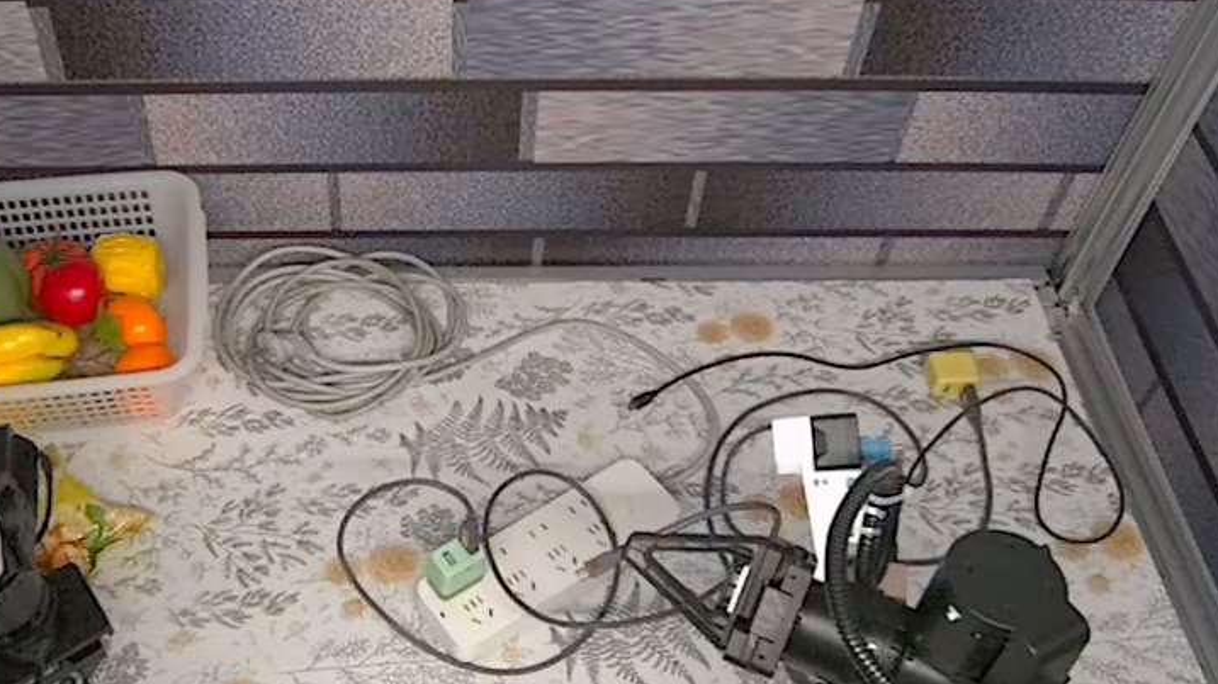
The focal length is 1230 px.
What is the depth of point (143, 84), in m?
1.108
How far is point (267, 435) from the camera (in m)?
1.113
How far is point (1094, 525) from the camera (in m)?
1.050
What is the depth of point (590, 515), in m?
1.007
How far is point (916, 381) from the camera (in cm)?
115.7
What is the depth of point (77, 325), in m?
1.123
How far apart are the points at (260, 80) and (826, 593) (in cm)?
69.4
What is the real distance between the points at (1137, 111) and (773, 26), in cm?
35.8
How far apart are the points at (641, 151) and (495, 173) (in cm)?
14.0
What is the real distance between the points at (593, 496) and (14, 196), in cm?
61.4
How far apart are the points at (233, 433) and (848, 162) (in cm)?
64.0
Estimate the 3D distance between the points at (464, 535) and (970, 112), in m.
0.638
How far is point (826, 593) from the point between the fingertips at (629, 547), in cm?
11.3
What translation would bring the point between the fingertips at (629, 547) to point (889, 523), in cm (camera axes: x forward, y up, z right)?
-2.6, 1.7, 14.2
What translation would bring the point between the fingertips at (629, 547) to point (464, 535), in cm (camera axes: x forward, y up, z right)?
21.8, -1.9, -9.0
